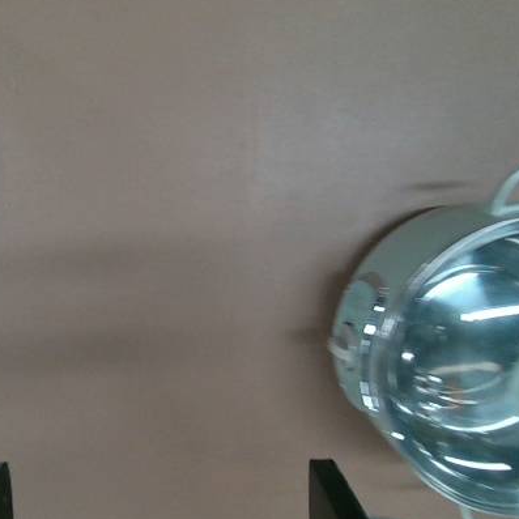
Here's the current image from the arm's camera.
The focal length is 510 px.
the steel pot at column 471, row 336 horizontal side vs hand = right
the steel pot forward distance from tips along the gripper's axis = 22.3 cm
